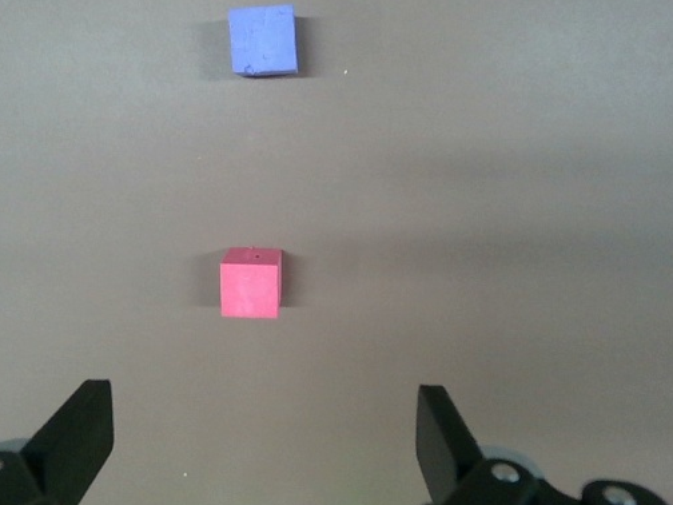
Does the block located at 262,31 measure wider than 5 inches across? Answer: Nope.
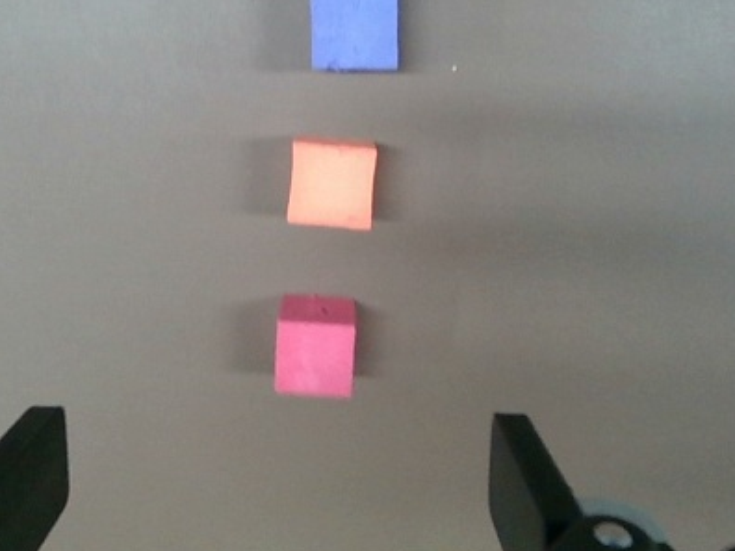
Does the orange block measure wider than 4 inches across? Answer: Nope.
